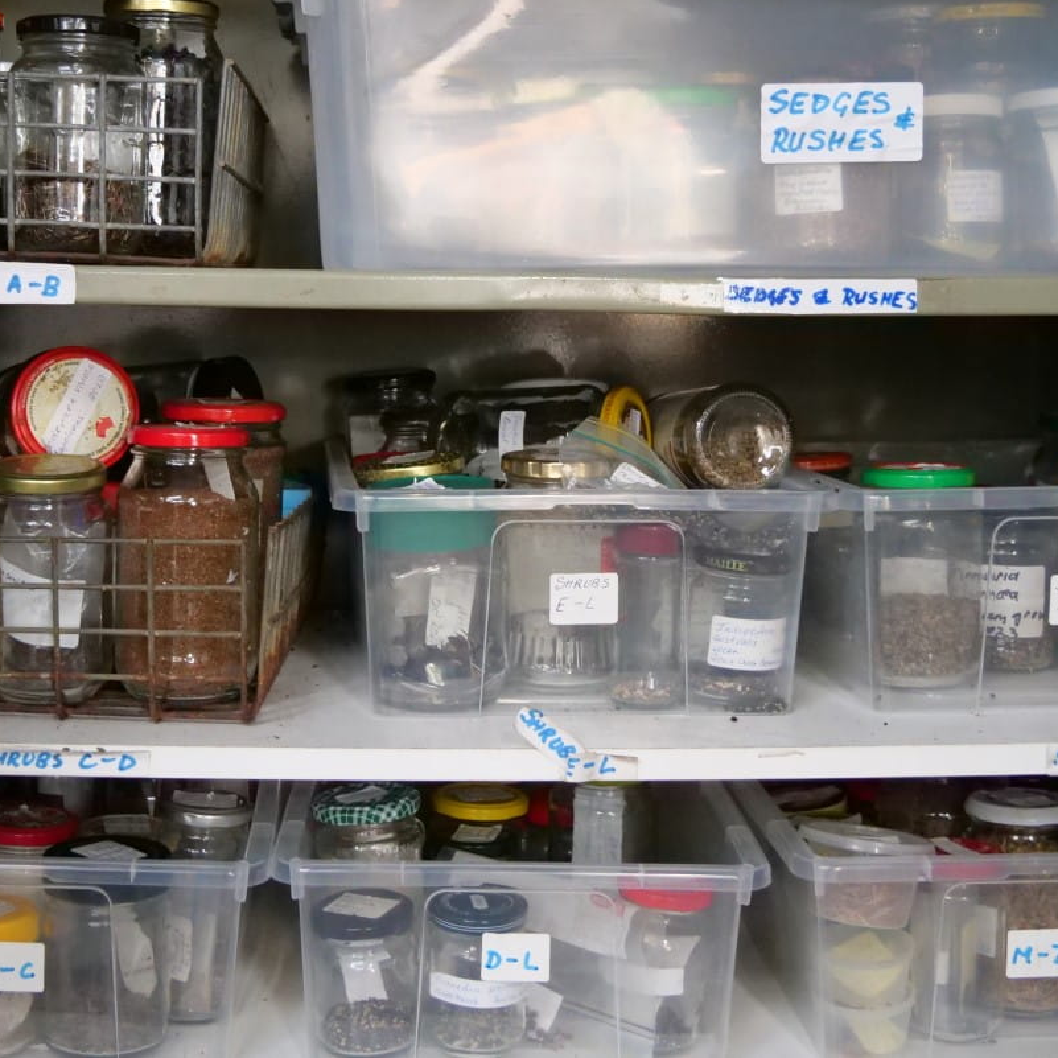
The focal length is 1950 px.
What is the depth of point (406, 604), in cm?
93.6
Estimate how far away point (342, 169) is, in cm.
89.8
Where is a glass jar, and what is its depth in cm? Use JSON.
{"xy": [189, 567], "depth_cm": 90.5}
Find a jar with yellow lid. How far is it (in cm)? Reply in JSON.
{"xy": [48, 575], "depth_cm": 92.2}
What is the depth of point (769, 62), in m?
0.898
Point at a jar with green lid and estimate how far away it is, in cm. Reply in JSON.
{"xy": [925, 581], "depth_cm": 94.8}
